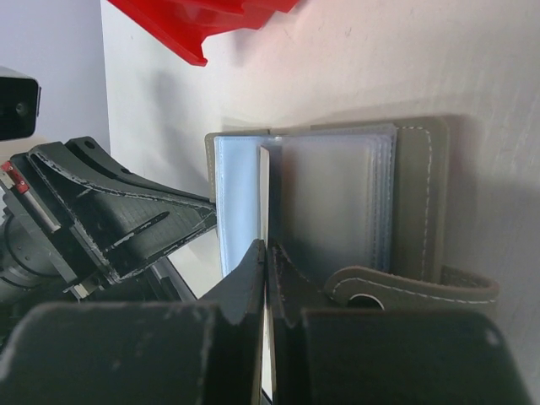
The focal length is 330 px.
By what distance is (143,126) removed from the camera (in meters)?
0.37

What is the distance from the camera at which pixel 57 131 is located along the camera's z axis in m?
0.57

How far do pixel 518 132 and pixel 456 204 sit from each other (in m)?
0.03

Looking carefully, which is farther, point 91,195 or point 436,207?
point 91,195

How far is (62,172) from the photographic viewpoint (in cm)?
20.0

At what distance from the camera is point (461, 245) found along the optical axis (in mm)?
104

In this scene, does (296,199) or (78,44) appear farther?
(78,44)

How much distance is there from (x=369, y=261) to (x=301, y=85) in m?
0.09

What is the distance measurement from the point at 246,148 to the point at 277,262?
0.287ft

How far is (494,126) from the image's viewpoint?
94 mm

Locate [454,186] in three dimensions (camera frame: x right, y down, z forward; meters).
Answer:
(0.058, -0.005, 0.103)

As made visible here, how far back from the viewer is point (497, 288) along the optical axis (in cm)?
9.5

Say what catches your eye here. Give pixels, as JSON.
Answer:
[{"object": "snap", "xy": [365, 302]}]

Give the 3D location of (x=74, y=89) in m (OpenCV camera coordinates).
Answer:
(-0.336, -0.196, 0.561)

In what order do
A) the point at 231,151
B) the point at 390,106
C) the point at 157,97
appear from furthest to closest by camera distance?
the point at 157,97 → the point at 231,151 → the point at 390,106

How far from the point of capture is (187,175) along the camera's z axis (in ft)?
0.91

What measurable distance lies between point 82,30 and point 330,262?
60.4 centimetres

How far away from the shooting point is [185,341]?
0.03 meters
